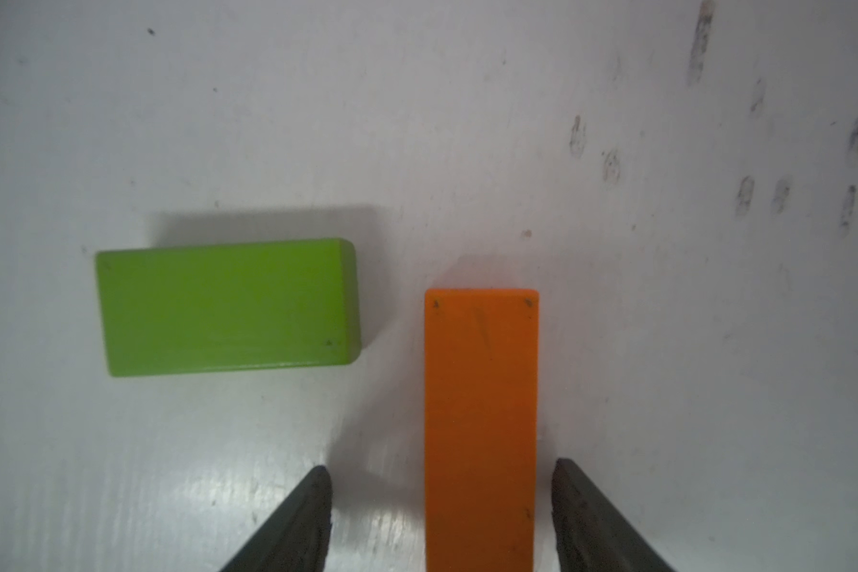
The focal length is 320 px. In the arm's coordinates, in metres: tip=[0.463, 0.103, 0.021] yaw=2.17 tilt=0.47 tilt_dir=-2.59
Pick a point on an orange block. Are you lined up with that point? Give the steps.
Orange block: pixel (482, 424)
Where the gripper would land: (430, 482)
Error right in the image ≈ 0.011 m
Error up in the image ≈ 0.022 m
Image right, in the arm's axes = (cos(yaw), sin(yaw)) = (cos(2.17), sin(2.17)) = (-0.564, 0.826)
Image up, in the arm's axes = (-sin(yaw), cos(yaw)) = (-0.826, -0.564)
Move = error right × image right + error up × image up = 0.011 × (-0.564, 0.826) + 0.022 × (-0.826, -0.564) = (-0.024, -0.003) m
Target = tip + move = (0.463, 0.103) + (-0.024, -0.003) = (0.439, 0.100) m
Length of the move = √((-0.024)² + (-0.003)²) = 0.024 m
Lined up (within 0.02 m)? 0.024 ≥ 0.02, so no
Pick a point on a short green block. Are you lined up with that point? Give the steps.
Short green block: pixel (228, 306)
Where the gripper would land: (430, 482)
Error right in the image ≈ -0.051 m
Error up in the image ≈ 0.048 m
Image right, in the arm's axes = (cos(yaw), sin(yaw)) = (cos(2.17), sin(2.17)) = (-0.564, 0.826)
Image up, in the arm's axes = (-sin(yaw), cos(yaw)) = (-0.826, -0.564)
Move = error right × image right + error up × image up = -0.051 × (-0.564, 0.826) + 0.048 × (-0.826, -0.564) = (-0.011, -0.069) m
Target = tip + move = (0.463, 0.103) + (-0.011, -0.069) = (0.452, 0.034) m
Length of the move = √((-0.011)² + (-0.069)²) = 0.070 m
Lined up (within 0.02 m)? 0.070 ≥ 0.02, so no
